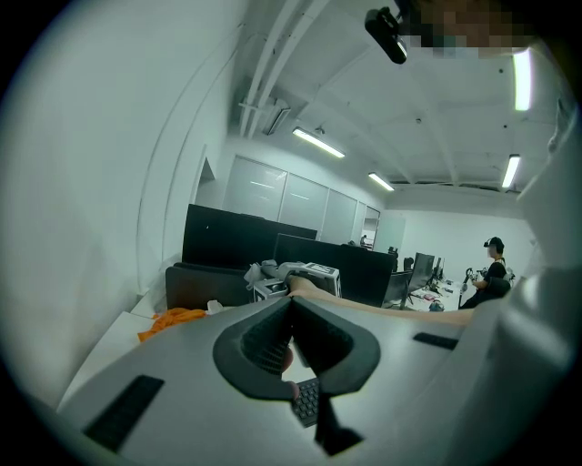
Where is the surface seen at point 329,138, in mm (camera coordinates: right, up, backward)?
(1035, 2419, -3138)

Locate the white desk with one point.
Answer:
(113, 335)

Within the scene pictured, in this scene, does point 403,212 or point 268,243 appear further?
point 403,212

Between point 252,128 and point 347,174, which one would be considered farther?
point 347,174

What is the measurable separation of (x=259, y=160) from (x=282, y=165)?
0.515 metres

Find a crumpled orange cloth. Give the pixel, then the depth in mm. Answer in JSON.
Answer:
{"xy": [174, 319], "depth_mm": 263}

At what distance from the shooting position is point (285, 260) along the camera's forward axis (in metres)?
0.367

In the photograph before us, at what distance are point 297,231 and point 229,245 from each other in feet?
1.088

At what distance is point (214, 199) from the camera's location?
239.5cm

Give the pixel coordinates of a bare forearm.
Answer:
(411, 315)

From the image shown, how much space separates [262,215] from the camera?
2862 millimetres

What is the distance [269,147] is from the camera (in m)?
2.725

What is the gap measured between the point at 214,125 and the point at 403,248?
5.475m

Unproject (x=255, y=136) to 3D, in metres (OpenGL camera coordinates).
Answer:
(-0.749, 2.035, -2.558)

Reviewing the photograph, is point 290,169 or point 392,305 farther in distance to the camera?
point 290,169

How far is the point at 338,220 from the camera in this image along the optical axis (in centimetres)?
372.8

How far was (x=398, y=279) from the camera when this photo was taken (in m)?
0.973

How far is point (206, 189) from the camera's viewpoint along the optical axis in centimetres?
231.1

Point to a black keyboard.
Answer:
[307, 400]

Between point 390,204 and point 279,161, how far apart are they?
4221 millimetres

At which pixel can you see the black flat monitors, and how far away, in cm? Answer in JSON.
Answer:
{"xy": [227, 241], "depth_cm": 54.3}

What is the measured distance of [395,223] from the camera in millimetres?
4094
